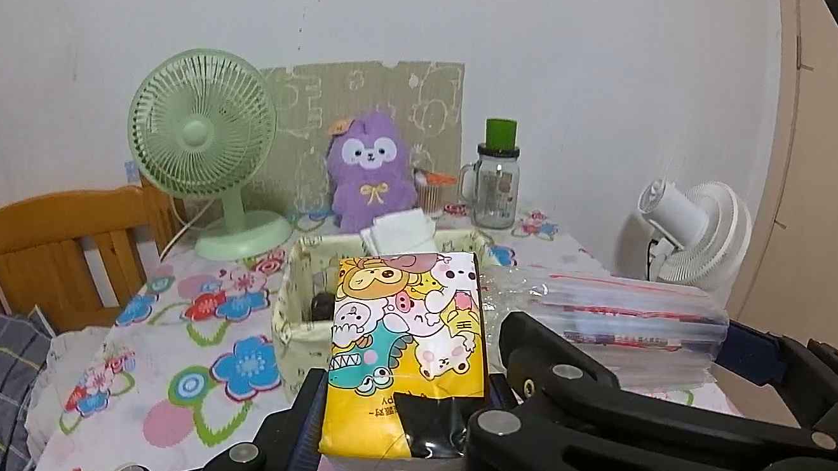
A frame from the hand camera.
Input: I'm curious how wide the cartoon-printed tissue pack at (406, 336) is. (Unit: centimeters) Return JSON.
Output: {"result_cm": 4.6}
